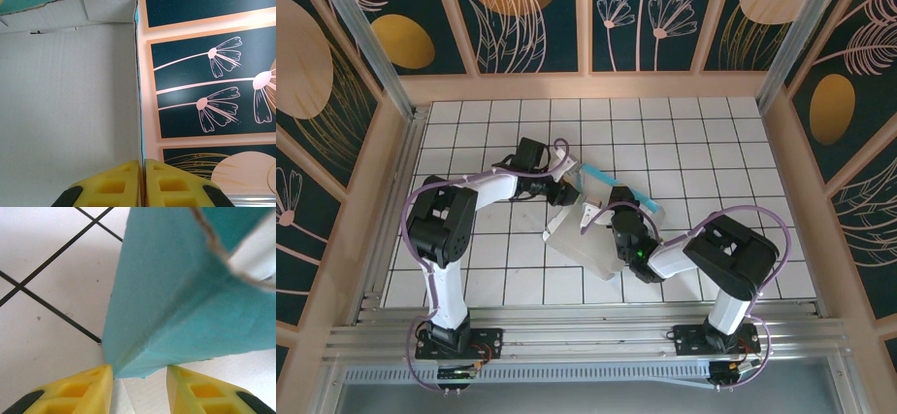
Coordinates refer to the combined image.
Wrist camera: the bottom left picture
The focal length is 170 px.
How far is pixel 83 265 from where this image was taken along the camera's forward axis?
0.516ft

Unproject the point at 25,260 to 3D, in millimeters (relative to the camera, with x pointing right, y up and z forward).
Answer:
(-94, 43, 142)

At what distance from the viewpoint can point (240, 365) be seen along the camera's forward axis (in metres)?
0.176

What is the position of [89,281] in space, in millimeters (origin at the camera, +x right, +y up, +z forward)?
(-43, 27, 154)

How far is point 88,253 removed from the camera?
0.534 ft

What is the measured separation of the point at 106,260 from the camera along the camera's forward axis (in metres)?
0.166

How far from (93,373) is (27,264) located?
0.116 m

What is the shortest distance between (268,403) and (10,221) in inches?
11.79

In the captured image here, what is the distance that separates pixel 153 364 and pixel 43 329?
0.300 ft

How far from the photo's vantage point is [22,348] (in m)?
0.122

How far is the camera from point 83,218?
17.4cm

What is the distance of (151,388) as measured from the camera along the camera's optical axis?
5.53 inches

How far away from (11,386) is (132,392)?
8.4 centimetres

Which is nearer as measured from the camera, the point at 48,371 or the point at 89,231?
the point at 48,371

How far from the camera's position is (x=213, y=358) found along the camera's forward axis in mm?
168

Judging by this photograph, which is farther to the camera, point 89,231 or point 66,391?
point 89,231

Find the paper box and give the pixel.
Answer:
[172,293]
